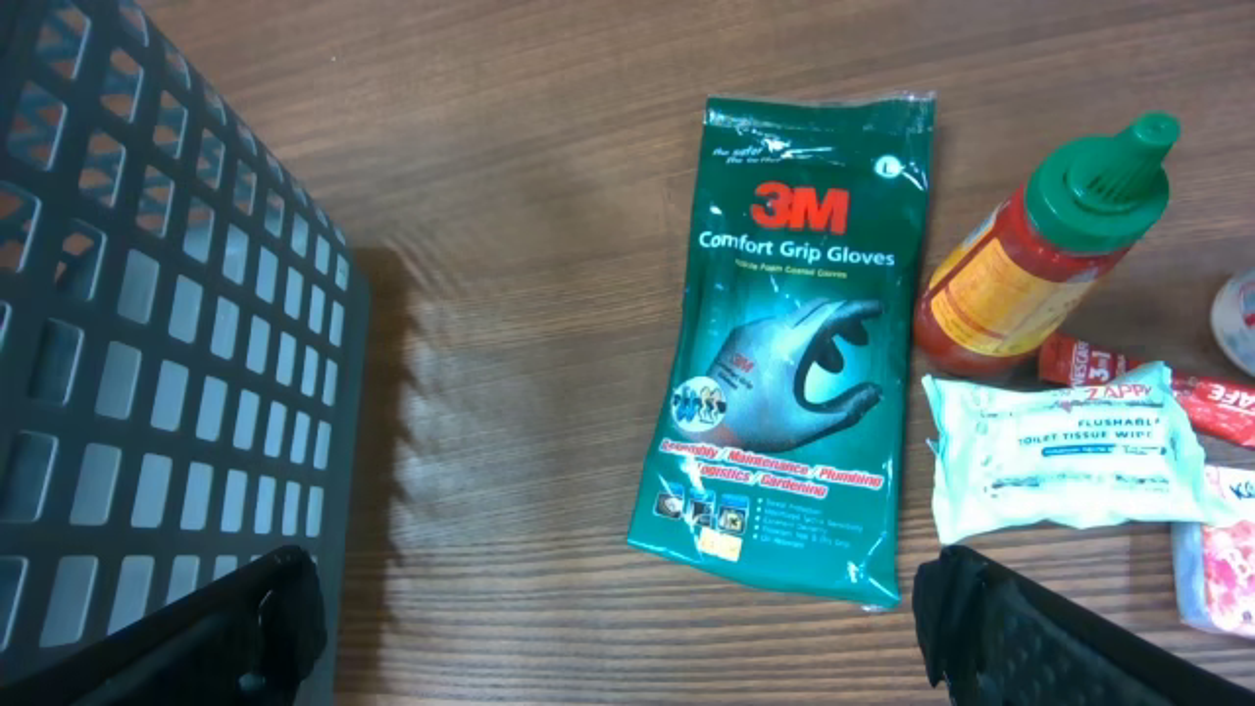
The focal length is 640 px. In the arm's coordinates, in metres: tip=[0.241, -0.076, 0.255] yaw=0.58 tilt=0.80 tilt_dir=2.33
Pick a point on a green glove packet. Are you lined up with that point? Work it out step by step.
Green glove packet: at (773, 459)
Spot straight below the gripper: (714, 576)
Error right in the picture ≈ 0.033 m
Error up in the picture ≈ 0.058 m
Picture right, in the arm's axes = (cos(yaw), sin(yaw)) = (cos(0.58), sin(0.58)) = (0.836, 0.548)
Picture up, in the arm's axes = (-sin(yaw), cos(yaw)) = (-0.548, 0.836)
Move = error right × picture right + error up × picture up = 0.033 × (0.836, 0.548) + 0.058 × (-0.548, 0.836) = (-0.004, 0.067) m
Target = tip + move = (0.241, -0.076) + (-0.004, 0.067) = (0.237, -0.009) m
Distance to move = √((-0.004)² + 0.067²) = 0.067 m
Lined up (within 0.02 m)? 0.067 ≥ 0.02, so no
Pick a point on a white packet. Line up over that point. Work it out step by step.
White packet: at (1079, 457)
Spot straight below the gripper: (714, 576)
Error right in the picture ≈ 0.174 m
Error up in the picture ≈ 0.054 m
Picture right, in the arm's axes = (cos(yaw), sin(yaw)) = (cos(0.58), sin(0.58)) = (0.836, 0.548)
Picture up, in the arm's axes = (-sin(yaw), cos(yaw)) = (-0.548, 0.836)
Move = error right × picture right + error up × picture up = 0.174 × (0.836, 0.548) + 0.054 × (-0.548, 0.836) = (0.116, 0.140) m
Target = tip + move = (0.241, -0.076) + (0.116, 0.140) = (0.357, 0.064) m
Distance to move = √(0.116² + 0.140²) = 0.182 m
Lined up to begin with (within 0.02 m)? 0.182 ≥ 0.02, so no
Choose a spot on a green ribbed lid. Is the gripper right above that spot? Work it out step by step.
Green ribbed lid: at (1095, 195)
Spot straight below the gripper: (714, 576)
Error right in the picture ≈ 0.139 m
Error up in the picture ≈ 0.121 m
Picture right, in the arm's axes = (cos(yaw), sin(yaw)) = (cos(0.58), sin(0.58)) = (0.836, 0.548)
Picture up, in the arm's axes = (-sin(yaw), cos(yaw)) = (-0.548, 0.836)
Move = error right × picture right + error up × picture up = 0.139 × (0.836, 0.548) + 0.121 × (-0.548, 0.836) = (0.050, 0.177) m
Target = tip + move = (0.241, -0.076) + (0.050, 0.177) = (0.291, 0.101) m
Distance to move = √(0.050² + 0.177²) = 0.184 m
Lined up (within 0.02 m)? 0.184 ≥ 0.02, so no
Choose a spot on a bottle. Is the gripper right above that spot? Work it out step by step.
Bottle: at (1004, 291)
Spot straight below the gripper: (714, 576)
Error right in the picture ≈ 0.129 m
Error up in the picture ≈ 0.113 m
Picture right, in the arm's axes = (cos(yaw), sin(yaw)) = (cos(0.58), sin(0.58)) = (0.836, 0.548)
Picture up, in the arm's axes = (-sin(yaw), cos(yaw)) = (-0.548, 0.836)
Move = error right × picture right + error up × picture up = 0.129 × (0.836, 0.548) + 0.113 × (-0.548, 0.836) = (0.046, 0.165) m
Target = tip + move = (0.241, -0.076) + (0.046, 0.165) = (0.287, 0.089) m
Distance to move = √(0.046² + 0.165²) = 0.171 m
Lined up (within 0.02 m)? 0.171 ≥ 0.02, so no
